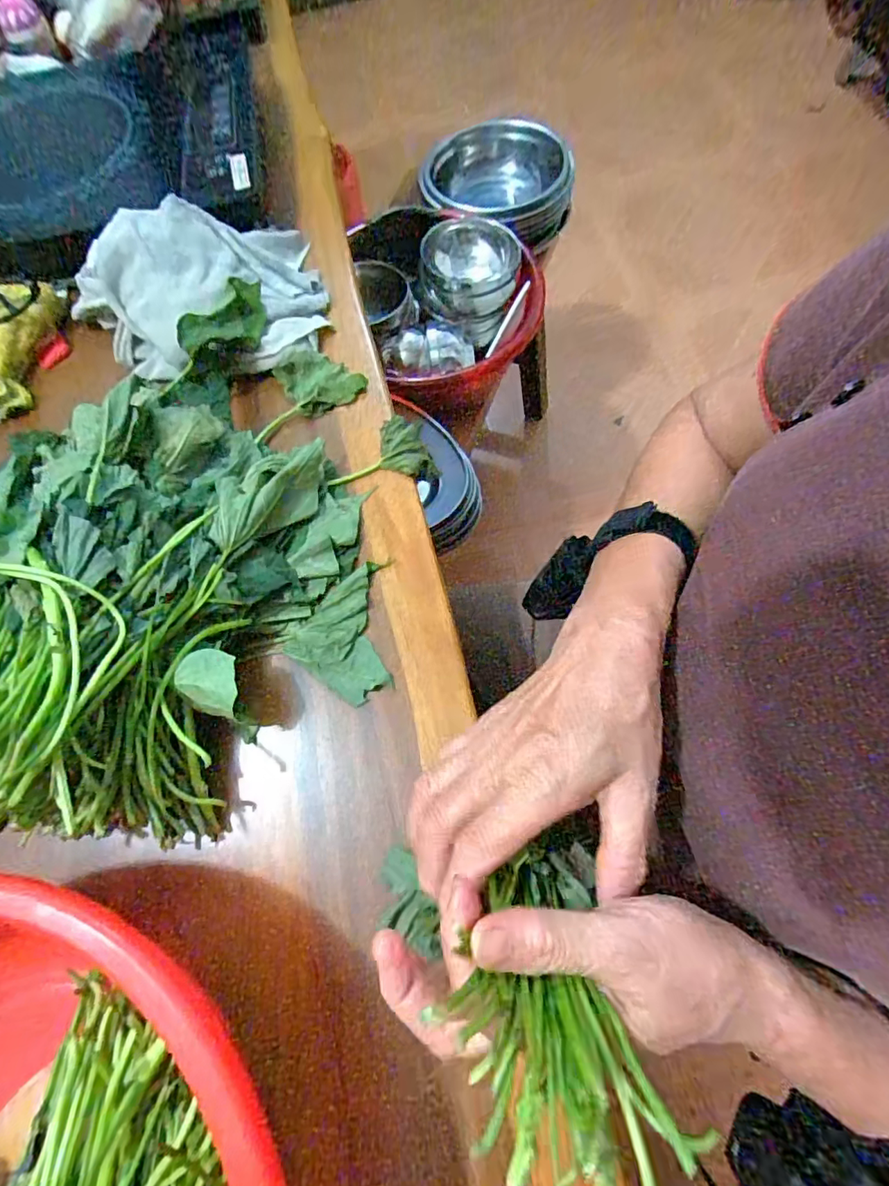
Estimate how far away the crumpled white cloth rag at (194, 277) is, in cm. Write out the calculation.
Edges: (72, 305), (329, 305)
Actual size ≈ 22.3 cm
Apparent size = 329 - 72 = 257 px
Focal length ≈ 530 px
Depth = focal length × actual size / apparent size = 530 × 22.3 / 257 = 46.0 cm
